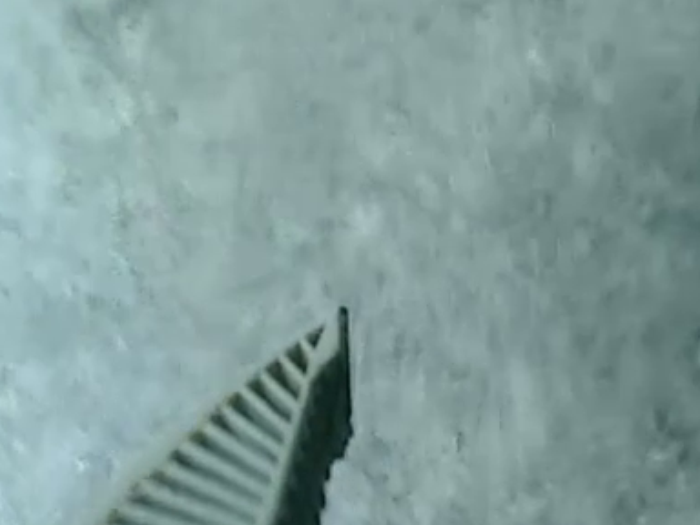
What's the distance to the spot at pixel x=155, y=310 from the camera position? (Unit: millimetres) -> From the viewpoint of this photo, the spot at pixel x=155, y=310 is 223 mm away.
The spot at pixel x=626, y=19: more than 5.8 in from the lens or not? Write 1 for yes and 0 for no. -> 1
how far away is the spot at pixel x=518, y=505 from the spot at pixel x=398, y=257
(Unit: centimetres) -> Going straight from the spot at pixel x=398, y=257 to the spot at pixel x=518, y=505 covers 6.6 cm.
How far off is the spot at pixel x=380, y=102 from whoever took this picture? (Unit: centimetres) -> Along the camera's viewing axis, the spot at pixel x=380, y=102 is 20.8 cm out.
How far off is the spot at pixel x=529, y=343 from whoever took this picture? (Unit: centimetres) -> The camera sees the spot at pixel x=529, y=343 at a depth of 19.5 cm.
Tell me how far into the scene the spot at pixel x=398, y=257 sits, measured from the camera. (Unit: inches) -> The camera is separated from the spot at pixel x=398, y=257 by 8.1 in.
